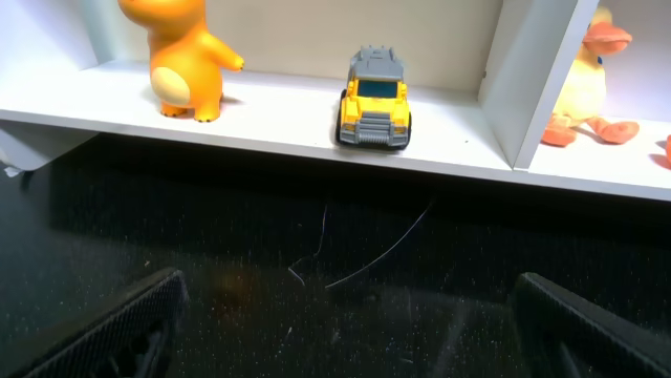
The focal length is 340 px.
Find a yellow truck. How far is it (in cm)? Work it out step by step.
Position in the image: (373, 122)
Opposite edges: (342, 93), (406, 99)
Span in the image = sqrt((406 - 342)^2 + (99 - 93)^2) = 64 px
True span: about 5.3 cm
Depth = focal length * true span / span in the image = 340 * 5.3 / 64 = 28.2 cm
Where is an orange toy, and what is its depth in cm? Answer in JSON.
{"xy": [190, 54], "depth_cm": 30.0}
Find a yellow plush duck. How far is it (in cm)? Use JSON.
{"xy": [581, 100], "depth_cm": 30.9}
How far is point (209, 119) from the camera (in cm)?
33.2
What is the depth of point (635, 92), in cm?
35.5
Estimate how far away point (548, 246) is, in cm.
34.4
